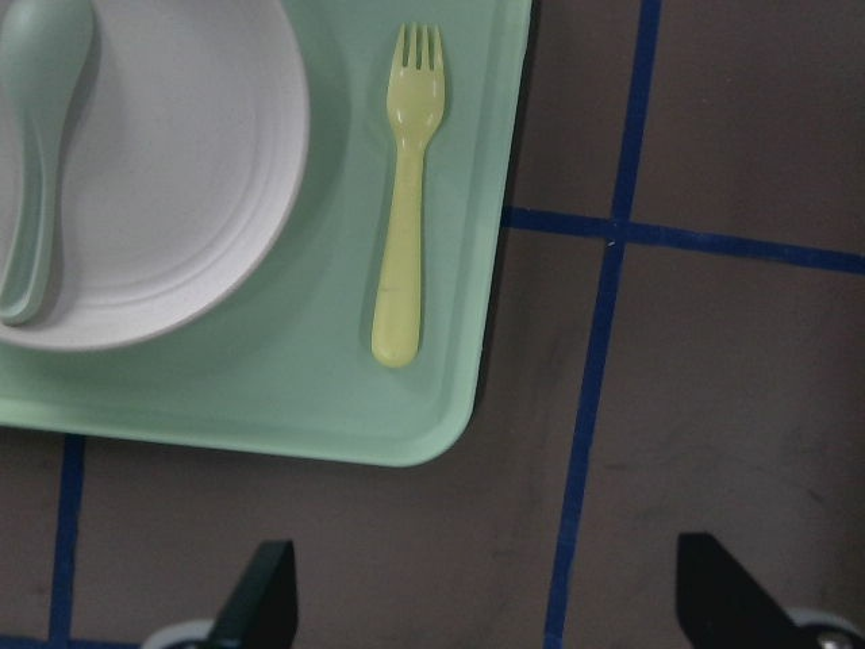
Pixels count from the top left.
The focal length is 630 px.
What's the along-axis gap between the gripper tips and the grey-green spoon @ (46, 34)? Approximately 12cm
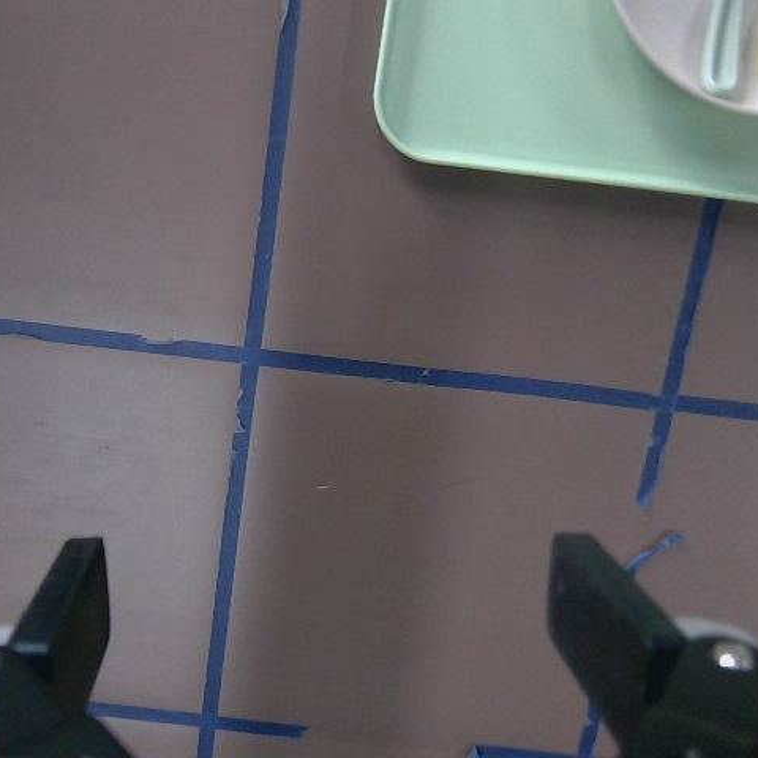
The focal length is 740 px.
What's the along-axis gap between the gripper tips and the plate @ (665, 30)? Approximately 26cm
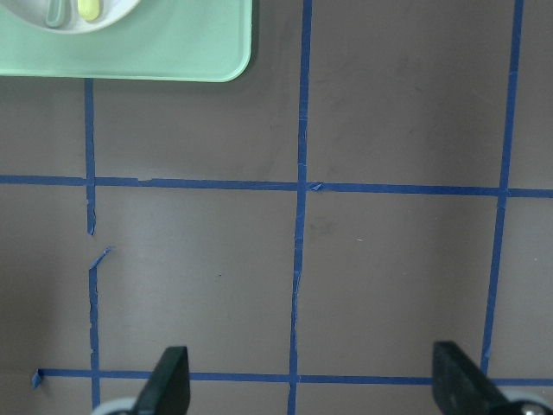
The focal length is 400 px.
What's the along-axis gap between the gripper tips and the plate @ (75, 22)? Approximately 30cm
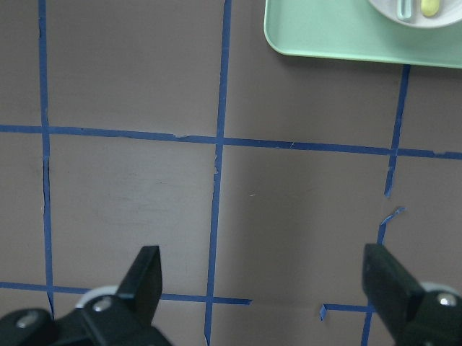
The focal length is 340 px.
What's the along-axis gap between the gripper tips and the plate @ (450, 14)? Approximately 31cm
